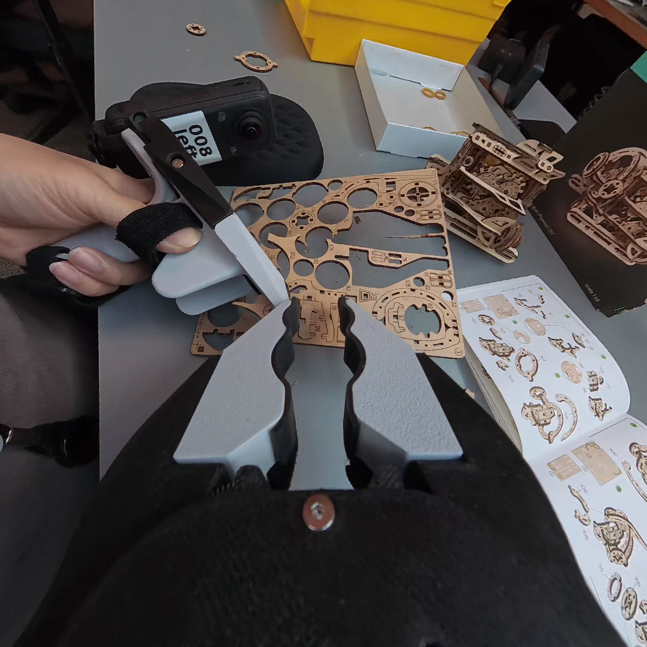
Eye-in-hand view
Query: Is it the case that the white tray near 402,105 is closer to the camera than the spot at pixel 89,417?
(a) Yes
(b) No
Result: (b) No
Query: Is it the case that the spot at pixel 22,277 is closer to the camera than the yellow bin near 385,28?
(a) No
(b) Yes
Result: (b) Yes
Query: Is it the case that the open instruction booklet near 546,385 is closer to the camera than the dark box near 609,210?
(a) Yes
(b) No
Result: (a) Yes
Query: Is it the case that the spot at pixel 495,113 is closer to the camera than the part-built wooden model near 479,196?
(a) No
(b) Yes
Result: (a) No
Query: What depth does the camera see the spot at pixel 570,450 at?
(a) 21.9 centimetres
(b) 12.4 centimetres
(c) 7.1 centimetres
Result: (a) 21.9 centimetres
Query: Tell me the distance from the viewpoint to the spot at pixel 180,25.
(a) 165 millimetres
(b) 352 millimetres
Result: (b) 352 millimetres
